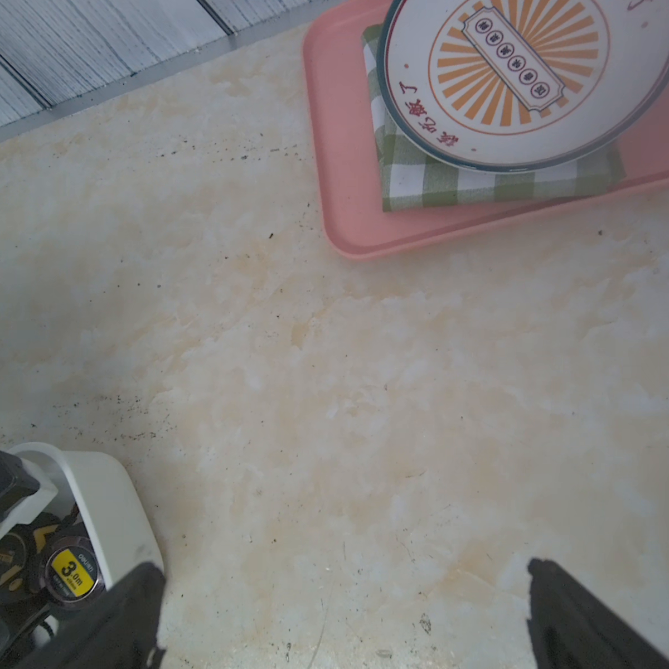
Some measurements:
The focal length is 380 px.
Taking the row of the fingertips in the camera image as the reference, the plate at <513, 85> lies above it.
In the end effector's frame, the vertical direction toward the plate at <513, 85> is up.
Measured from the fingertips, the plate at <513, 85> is 30 centimeters away.
